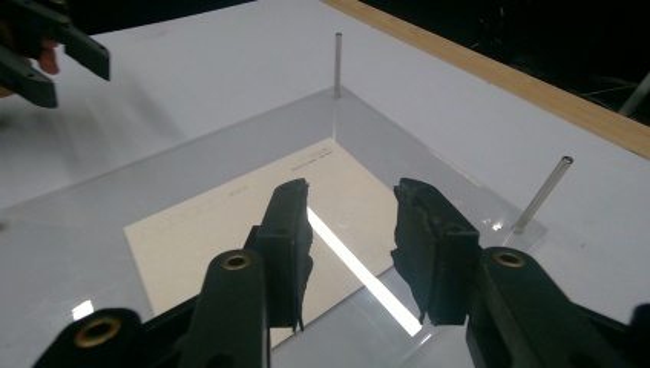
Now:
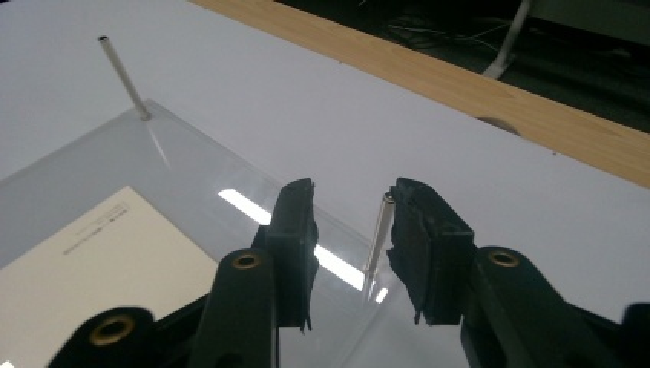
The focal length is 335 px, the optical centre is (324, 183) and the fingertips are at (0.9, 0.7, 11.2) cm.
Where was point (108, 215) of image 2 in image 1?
[318, 153]
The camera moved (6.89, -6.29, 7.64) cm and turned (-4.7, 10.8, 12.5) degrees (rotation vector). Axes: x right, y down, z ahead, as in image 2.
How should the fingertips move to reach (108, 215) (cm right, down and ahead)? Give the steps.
Match in image 1: (318, 153)
Lens distortion: small
Without the rotation = (318, 153) rotated by (4.7, -10.8, -12.5) degrees = (244, 133)
Parallax in x = 244 − 108 = 136 px
Pixels from centre = 244 − 324 = -80 px
Depth = (focal length × move right − pixels from centre × move ahead) / parallax = (335 × 6.89 − (-80) × 7.64) / 136 = (2308.15 − (-611.2)) / 136 = 2919.35 / 136 = 21.5 cm
Right of the camera = (x − centre x) × depth / focal length = (108 − 324) × 21.5 / 335 = -13.9 cm
Down from the camera = (y − centre y) × depth / focal length = (215 − 183) × 21.5 / 335 = 2.1 cm
From the fingertips = (right, down, depth) − fingertips = (-13.9, 2.1, 21.5) − (0.9, 0.7, 11.2) = (-14.8, 1.4, 10.3) cm
Between the fingers? no
